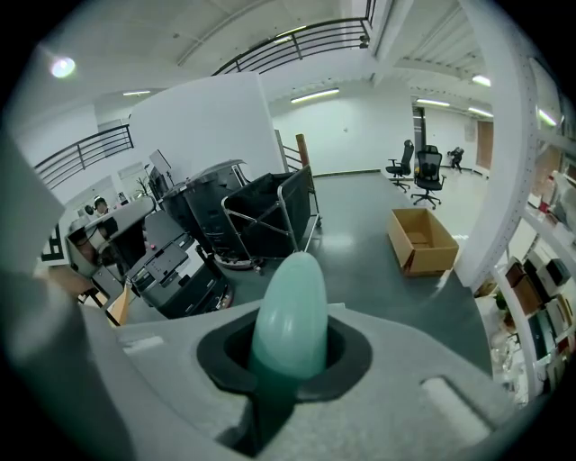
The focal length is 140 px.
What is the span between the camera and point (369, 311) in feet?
2.585

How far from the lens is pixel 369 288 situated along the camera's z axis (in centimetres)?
92.8

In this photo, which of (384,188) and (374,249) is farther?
(384,188)

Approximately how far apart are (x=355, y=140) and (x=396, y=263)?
3589 millimetres

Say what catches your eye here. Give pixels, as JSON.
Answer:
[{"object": "open cardboard box", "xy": [422, 239]}]

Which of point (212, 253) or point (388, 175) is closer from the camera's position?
point (212, 253)

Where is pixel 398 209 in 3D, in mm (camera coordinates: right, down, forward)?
(1073, -219, 1133)

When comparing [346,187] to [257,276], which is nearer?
[257,276]

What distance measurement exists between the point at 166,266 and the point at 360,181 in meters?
3.688

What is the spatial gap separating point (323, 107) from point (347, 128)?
868mm

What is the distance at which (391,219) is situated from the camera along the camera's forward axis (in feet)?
3.805

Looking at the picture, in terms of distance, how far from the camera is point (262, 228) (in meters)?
0.999

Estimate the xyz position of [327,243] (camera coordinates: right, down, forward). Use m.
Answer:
(0.413, 0.135, 1.479)

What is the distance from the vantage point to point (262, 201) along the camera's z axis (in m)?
0.867

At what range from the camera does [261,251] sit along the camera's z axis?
117.9 cm

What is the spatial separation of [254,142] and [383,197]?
87.65 inches

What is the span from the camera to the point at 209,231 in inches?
50.49

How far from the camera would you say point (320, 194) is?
2.764 meters
